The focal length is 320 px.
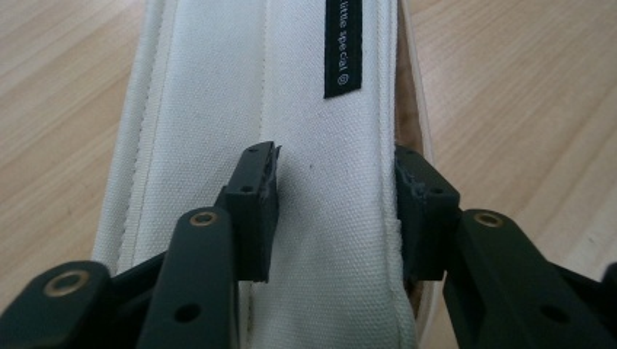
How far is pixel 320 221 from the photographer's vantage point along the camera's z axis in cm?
9.8

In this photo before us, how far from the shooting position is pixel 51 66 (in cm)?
15.7

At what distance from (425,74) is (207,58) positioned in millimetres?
99

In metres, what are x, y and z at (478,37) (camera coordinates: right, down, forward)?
(0.080, -0.065, 0.148)

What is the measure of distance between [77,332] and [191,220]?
0.030 m

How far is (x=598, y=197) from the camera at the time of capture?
0.122 metres

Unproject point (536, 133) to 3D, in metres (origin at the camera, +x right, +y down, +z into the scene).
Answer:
(0.096, -0.018, 0.132)

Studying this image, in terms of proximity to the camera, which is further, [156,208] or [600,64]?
[600,64]

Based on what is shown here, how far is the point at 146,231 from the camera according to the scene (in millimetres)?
111

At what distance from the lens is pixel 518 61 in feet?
0.468

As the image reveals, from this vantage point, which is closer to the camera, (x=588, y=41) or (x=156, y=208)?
(x=156, y=208)

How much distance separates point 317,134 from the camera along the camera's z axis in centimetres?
10.7

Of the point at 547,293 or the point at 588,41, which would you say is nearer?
the point at 547,293

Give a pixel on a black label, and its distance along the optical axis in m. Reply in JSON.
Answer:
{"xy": [342, 48], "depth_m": 0.110}

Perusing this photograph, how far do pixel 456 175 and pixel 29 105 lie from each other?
0.648ft

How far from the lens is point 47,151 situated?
0.142m

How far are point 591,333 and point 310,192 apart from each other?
0.072m

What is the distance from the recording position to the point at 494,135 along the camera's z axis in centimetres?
13.2
